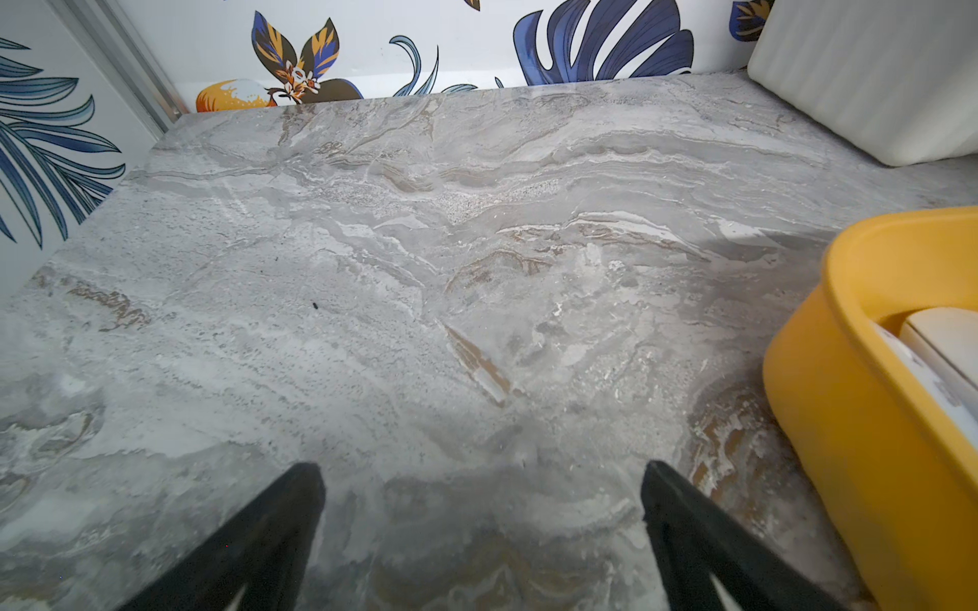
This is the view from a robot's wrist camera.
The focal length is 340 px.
Where is the yellow tub @ (888, 456) left-right relative to the gripper fingers, and how far? Roughly is fine. Say it as you would aloud. Answer: Right twelve centimetres.
